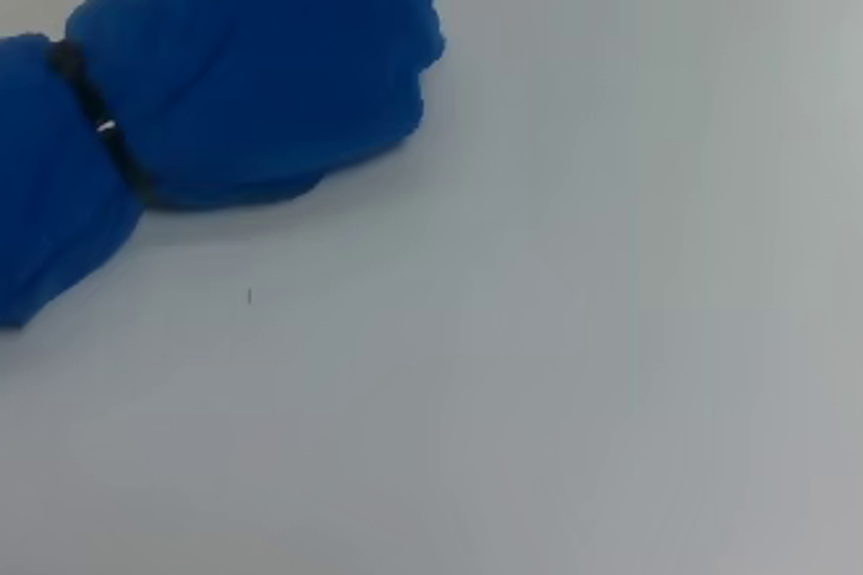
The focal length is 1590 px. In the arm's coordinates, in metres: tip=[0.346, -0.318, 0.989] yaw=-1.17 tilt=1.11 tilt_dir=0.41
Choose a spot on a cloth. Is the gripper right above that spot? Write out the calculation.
Cloth: at (118, 126)
Where the gripper would land: below the image
Gap right in the image ~ -0.111 m
Gap up in the image ~ 0.196 m
Image right, in the arm's axes = (cos(yaw), sin(yaw)) = (cos(-1.17), sin(-1.17)) = (0.390, -0.921)
Image up, in the arm's axes = (-sin(yaw), cos(yaw)) = (0.921, 0.390)
Move = gap right * image right + gap up * image up = -0.111 * (0.390, -0.921) + 0.196 * (0.921, 0.390) = (0.137, 0.179) m
New position = tip + move = (0.346, -0.318) + (0.137, 0.179) = (0.483, -0.139) m
Length of the move = sqrt(0.137**2 + 0.179**2) = 0.225 m
Lined up (within 0.02 m)? 0.225 >= 0.02, so no
